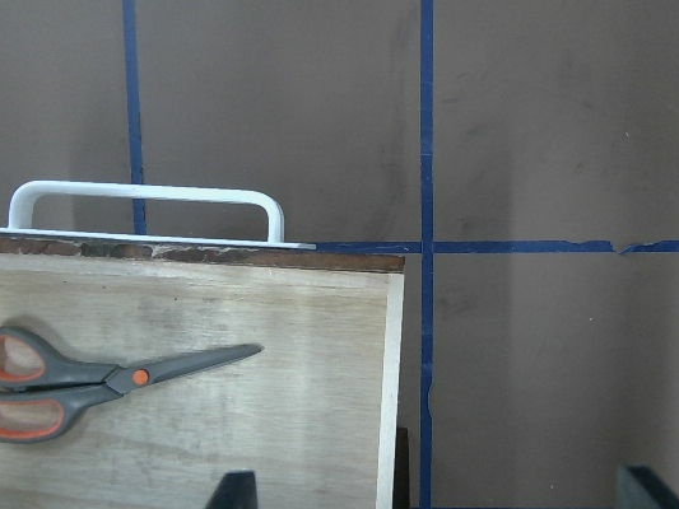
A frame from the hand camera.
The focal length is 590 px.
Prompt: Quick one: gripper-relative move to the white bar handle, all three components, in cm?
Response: left 24.2, up 7.7 and forward 21.7

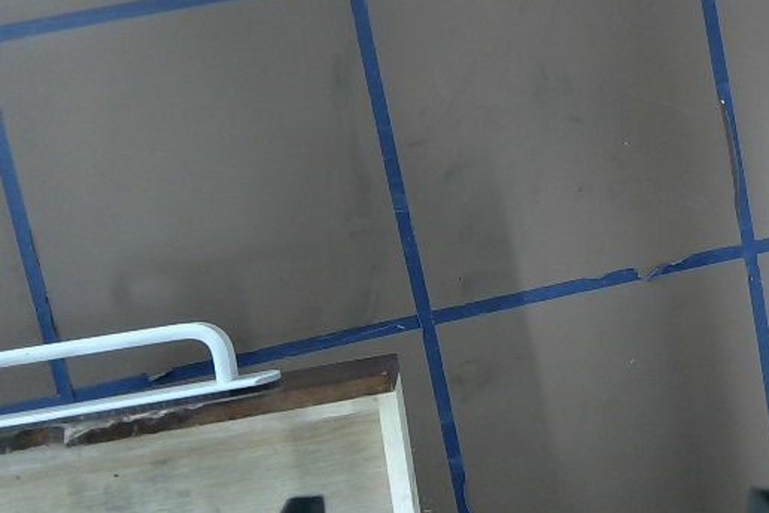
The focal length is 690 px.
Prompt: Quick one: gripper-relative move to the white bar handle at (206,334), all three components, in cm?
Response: left 14.1, up 0.5 and forward 16.5

